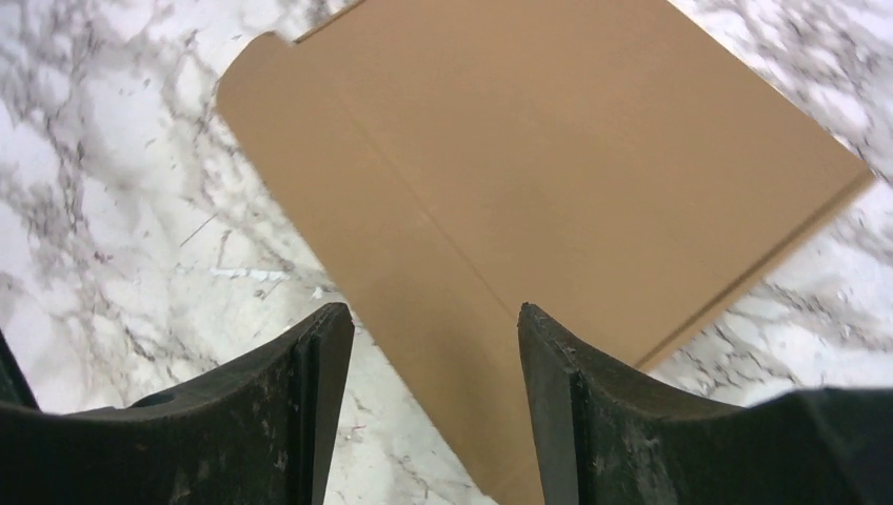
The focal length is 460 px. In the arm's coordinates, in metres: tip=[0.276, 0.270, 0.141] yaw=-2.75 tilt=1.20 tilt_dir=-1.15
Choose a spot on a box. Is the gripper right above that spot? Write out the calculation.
Box: at (516, 152)
Spot straight below the gripper: (450, 342)
Gap right in the picture ≈ 0.035 m
Gap up in the picture ≈ 0.097 m
Picture right, in the arm's axes = (cos(yaw), sin(yaw)) = (cos(-2.75), sin(-2.75)) = (-0.924, -0.382)
Picture up, in the arm's axes = (-sin(yaw), cos(yaw)) = (0.382, -0.924)
Move = gap right * picture right + gap up * picture up = 0.035 * (-0.924, -0.382) + 0.097 * (0.382, -0.924) = (0.005, -0.103) m
New position = tip + move = (0.276, 0.270) + (0.005, -0.103) = (0.281, 0.167) m
Length of the move = sqrt(0.005^2 + (-0.103)^2) = 0.103 m
Lined up (within 0.02 m)? 0.103 >= 0.02, so no
